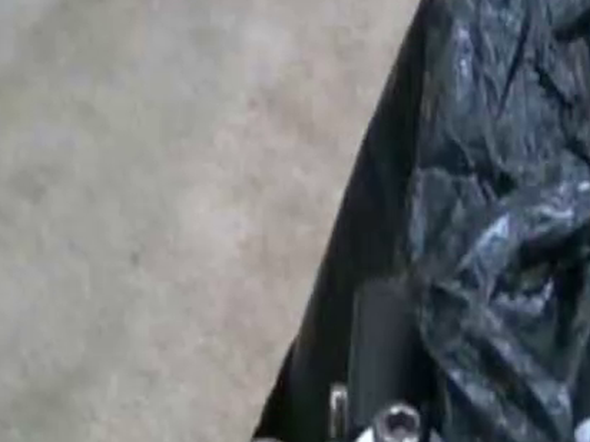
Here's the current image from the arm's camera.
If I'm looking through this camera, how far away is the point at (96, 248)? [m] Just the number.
0.607
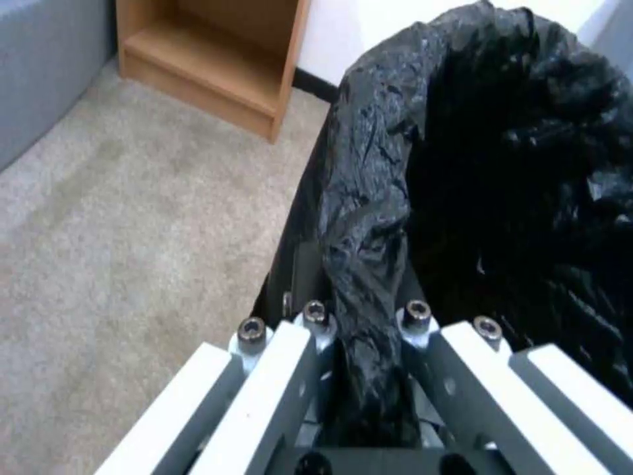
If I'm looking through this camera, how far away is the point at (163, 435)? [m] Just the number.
0.061
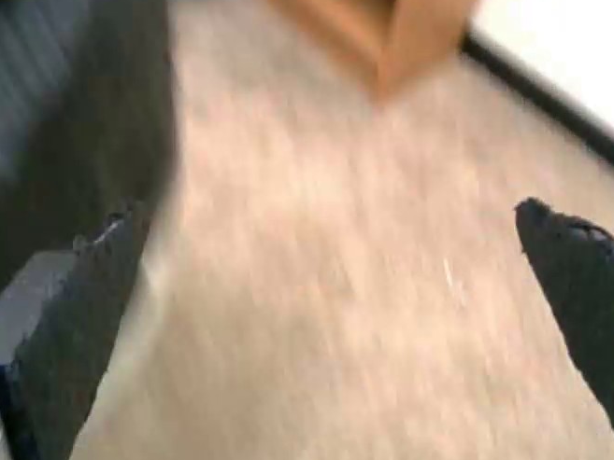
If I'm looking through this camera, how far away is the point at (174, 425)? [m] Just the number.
0.444
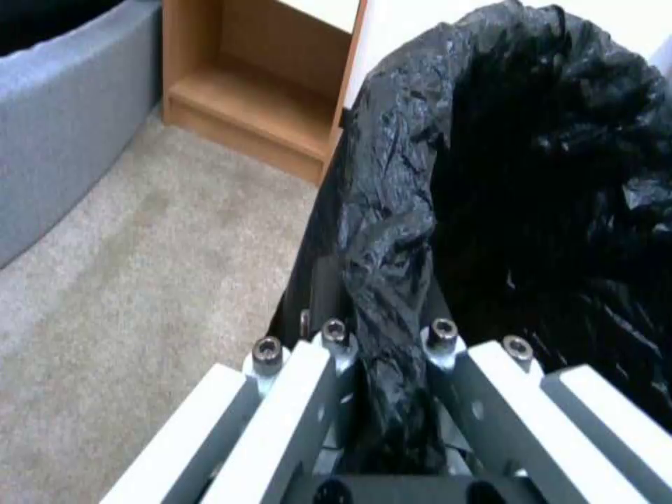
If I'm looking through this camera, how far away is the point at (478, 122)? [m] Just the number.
0.171
